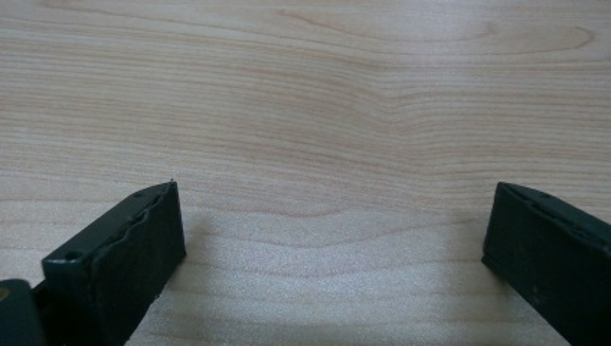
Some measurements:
Estimate depth: the spot at pixel (x=385, y=55). Roughly is fine. Say it as you would aloud. thirteen centimetres
is the spot at pixel (x=141, y=265) more distant from the lens than the spot at pixel (x=414, y=108) no
What's the range from the camera to the spot at pixel (x=592, y=183)? Roughly is fine. Say it as you would aloud. eleven centimetres
Of the spot at pixel (x=209, y=247) and the spot at pixel (x=324, y=33), which has the smaller depth? the spot at pixel (x=209, y=247)
Is the separation between the spot at pixel (x=441, y=255) and the camera under 5.2 centimetres? no
